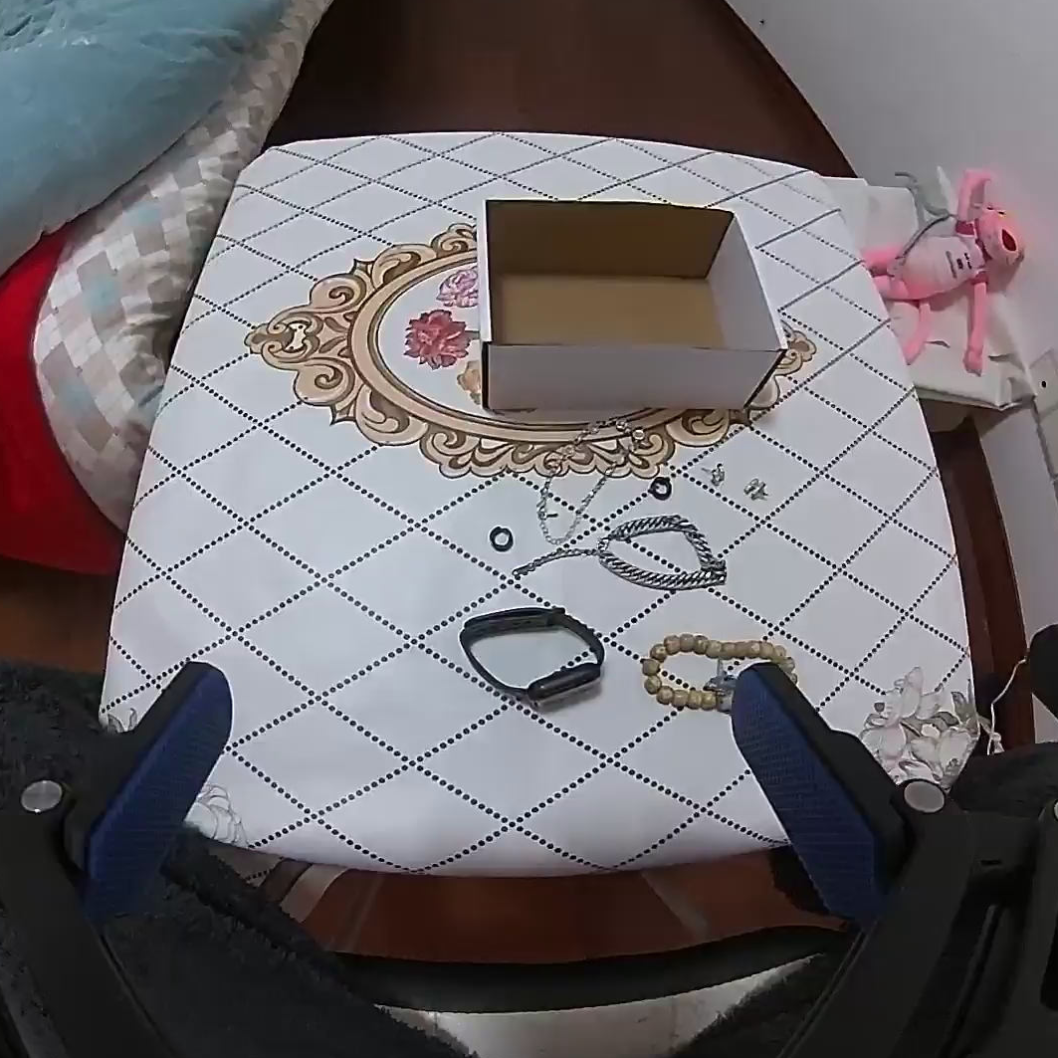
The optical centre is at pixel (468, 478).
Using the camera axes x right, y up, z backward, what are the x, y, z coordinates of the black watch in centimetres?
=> (5.5, -10.0, -31.1)
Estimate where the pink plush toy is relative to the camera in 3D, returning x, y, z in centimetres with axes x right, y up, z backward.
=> (66.6, 33.1, -72.1)
